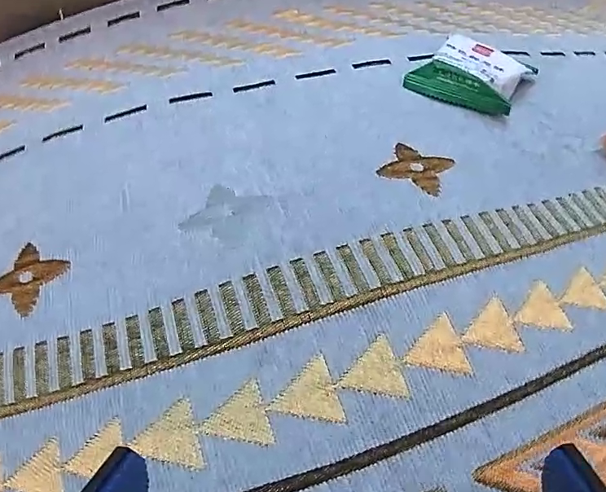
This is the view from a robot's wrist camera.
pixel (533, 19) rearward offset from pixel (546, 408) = 21.5 cm.
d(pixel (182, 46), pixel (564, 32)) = 33.3 cm.
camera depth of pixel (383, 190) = 25.5 cm.
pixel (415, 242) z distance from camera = 23.5 cm.
